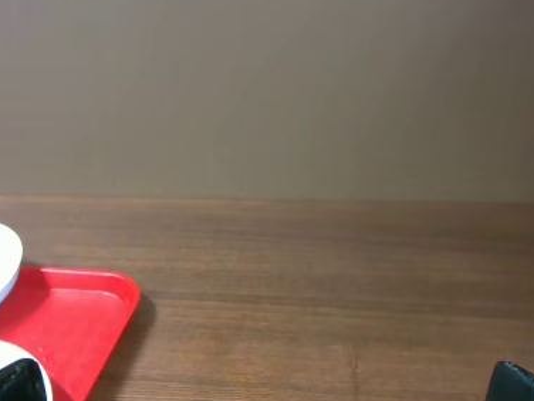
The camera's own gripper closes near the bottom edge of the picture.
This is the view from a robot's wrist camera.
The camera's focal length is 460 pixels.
1. How far left or right of the fingertips is the red tray at pixel x=78, y=307 (centimetres)?
left by 16.8
2. How far ahead along the tool axis is the red tray at pixel x=78, y=307 from the TCP (centimetres)? Just the number.
26.4
